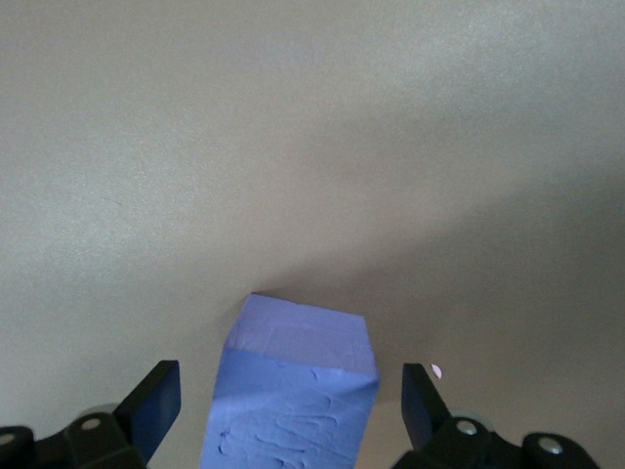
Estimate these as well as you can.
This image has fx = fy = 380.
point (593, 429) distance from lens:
21.7 cm
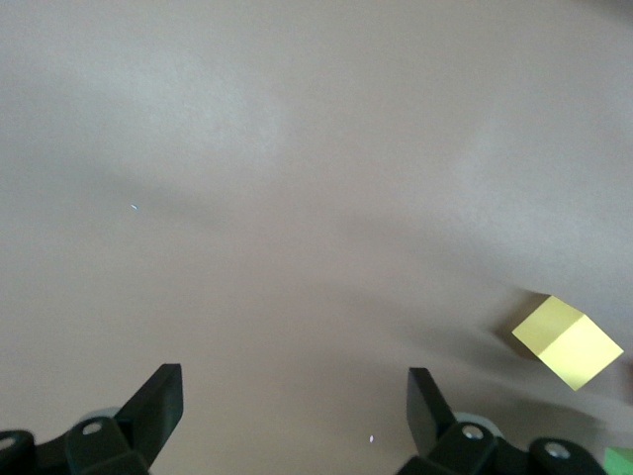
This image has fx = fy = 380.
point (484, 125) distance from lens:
40.8 cm
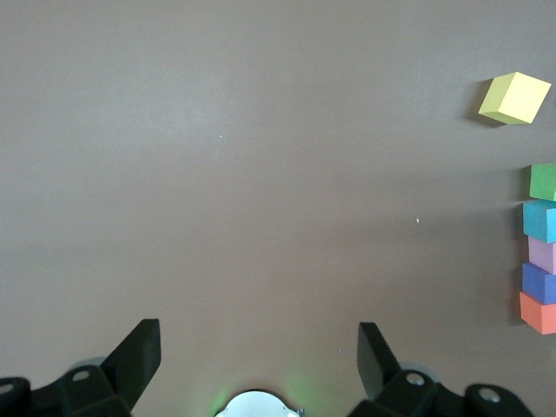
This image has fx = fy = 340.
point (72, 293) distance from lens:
69.4 cm
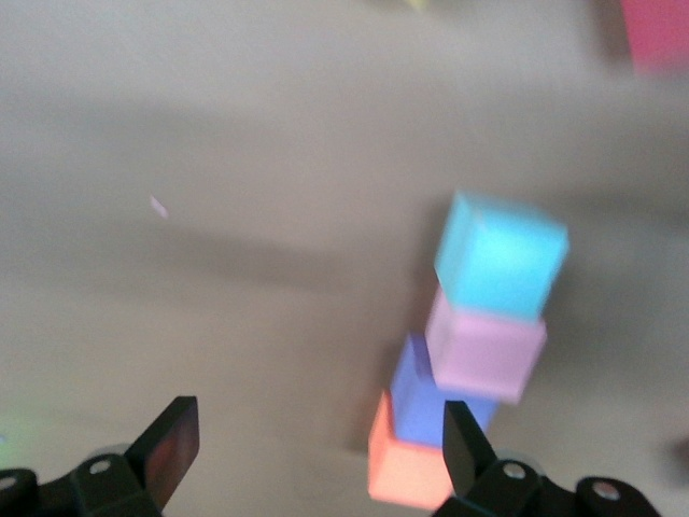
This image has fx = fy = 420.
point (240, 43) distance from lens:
27.2 cm
